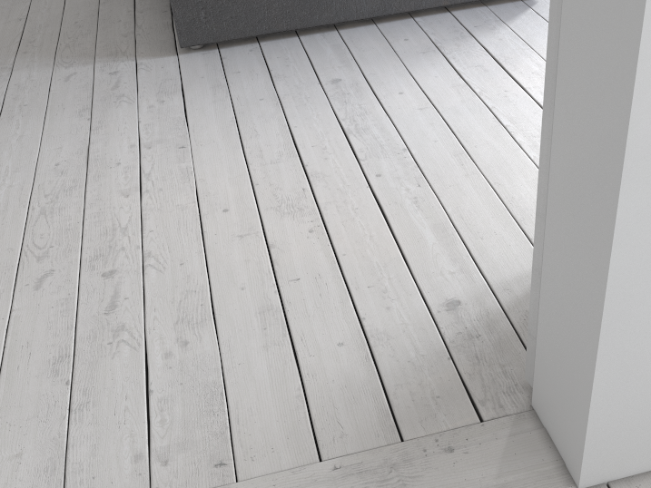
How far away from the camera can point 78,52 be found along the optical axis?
11.7ft

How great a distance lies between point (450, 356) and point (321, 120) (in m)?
1.25

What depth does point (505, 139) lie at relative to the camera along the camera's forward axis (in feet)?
8.64

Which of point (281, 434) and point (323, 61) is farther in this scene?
point (323, 61)

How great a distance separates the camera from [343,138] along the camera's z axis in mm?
2744

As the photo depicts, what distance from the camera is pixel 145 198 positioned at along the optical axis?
100 inches

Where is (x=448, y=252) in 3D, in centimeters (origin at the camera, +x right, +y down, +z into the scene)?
(33, 2, 218)

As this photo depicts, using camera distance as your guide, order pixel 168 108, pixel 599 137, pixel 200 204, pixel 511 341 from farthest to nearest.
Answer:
pixel 168 108, pixel 200 204, pixel 511 341, pixel 599 137

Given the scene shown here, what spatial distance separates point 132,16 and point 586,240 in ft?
10.2

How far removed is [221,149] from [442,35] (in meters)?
1.19

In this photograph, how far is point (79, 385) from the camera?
192 centimetres

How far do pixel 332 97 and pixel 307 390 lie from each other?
4.81 ft

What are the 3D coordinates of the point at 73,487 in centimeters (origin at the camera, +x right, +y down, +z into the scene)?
(-51, 50, 168)

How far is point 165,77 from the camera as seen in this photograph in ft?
10.7

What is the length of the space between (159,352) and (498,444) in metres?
0.84

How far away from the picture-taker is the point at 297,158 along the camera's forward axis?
105 inches

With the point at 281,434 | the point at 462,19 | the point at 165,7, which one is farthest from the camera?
the point at 165,7

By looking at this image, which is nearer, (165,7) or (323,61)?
(323,61)

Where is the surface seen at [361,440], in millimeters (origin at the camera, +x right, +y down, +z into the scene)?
(77, 412, 1698)

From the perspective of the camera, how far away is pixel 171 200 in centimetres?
252

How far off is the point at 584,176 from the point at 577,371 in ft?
1.28

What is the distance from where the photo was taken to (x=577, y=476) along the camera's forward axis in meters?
1.54

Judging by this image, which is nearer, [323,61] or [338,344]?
[338,344]
